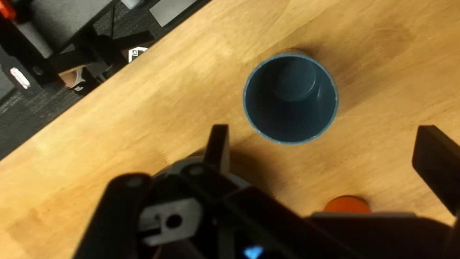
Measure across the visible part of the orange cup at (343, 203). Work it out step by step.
Actual span ≈ 4.6 cm
Edges: (327, 203), (369, 204)
Apparent span = √((369 - 327)² + (204 - 203)²) = 42 px
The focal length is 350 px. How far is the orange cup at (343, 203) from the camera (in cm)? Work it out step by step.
Distance = focal length · actual span / apparent span = 350 · 4.6 / 42 = 38.3 cm
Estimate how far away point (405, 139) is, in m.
0.366
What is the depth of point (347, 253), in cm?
7.2
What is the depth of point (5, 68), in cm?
27.3
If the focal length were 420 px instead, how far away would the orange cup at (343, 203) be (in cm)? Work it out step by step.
Distance = focal length · actual span / apparent span = 420 · 4.6 / 42 = 46.0 cm
